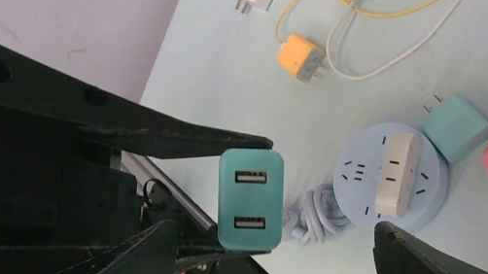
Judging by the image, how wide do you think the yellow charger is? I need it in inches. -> The physical width of the yellow charger comes out to 2.0 inches.
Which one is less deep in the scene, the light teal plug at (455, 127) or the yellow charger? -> Between the light teal plug at (455, 127) and the yellow charger, the one more in the foreground is the light teal plug.
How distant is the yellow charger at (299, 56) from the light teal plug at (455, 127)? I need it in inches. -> The distance from the light teal plug at (455, 127) to the yellow charger at (299, 56) is 7.8 inches.
